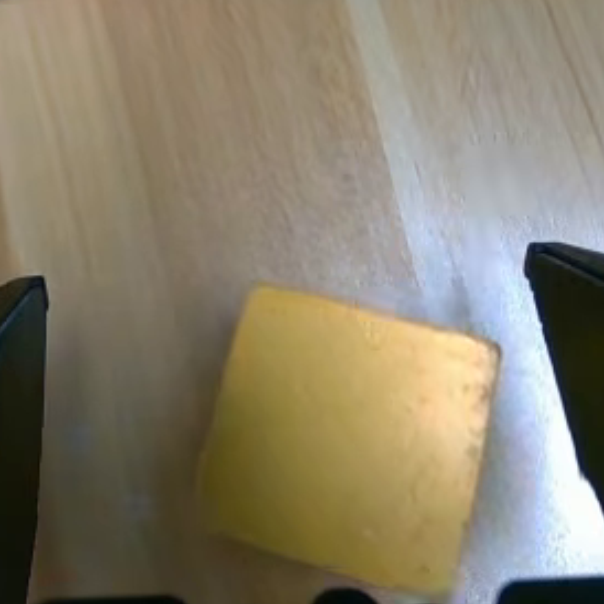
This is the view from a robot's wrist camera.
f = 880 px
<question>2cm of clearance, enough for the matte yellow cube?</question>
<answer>No.</answer>
